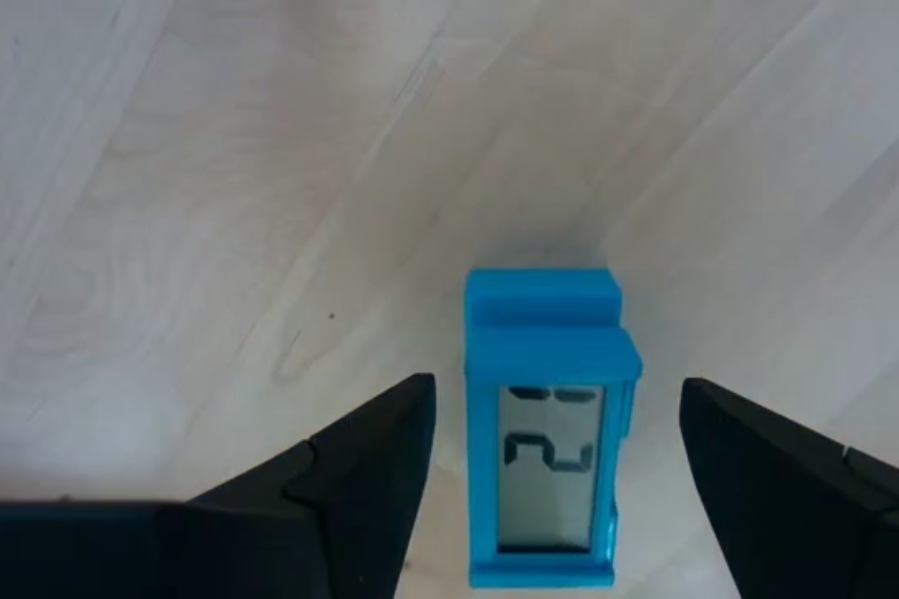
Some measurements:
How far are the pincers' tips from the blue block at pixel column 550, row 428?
0.8 centimetres

